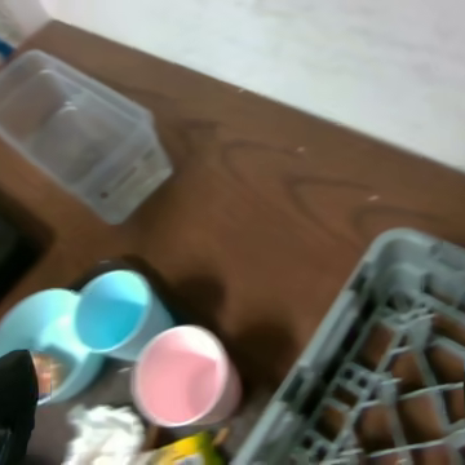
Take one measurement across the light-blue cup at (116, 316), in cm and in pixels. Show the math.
True span: about 7.3 cm
Endpoints: (85, 346), (149, 287)
Span in pixels = sqrt((149 - 85)^2 + (346 - 287)^2) = 87 px
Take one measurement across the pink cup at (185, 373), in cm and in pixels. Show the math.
True span: about 8.4 cm
Endpoints: (182, 326), (189, 423)
Span in pixels = sqrt((189 - 182)^2 + (423 - 326)^2) = 97 px
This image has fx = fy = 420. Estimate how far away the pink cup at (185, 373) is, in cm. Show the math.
Depth = focal length * true span / span in pixels = 420 * 8.4 / 97 = 36.4 cm
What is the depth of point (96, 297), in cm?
38.5
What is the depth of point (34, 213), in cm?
59.2
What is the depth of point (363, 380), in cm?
36.7
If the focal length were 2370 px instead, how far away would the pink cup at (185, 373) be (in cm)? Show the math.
Depth = focal length * true span / span in pixels = 2370 * 8.4 / 97 = 205.2 cm
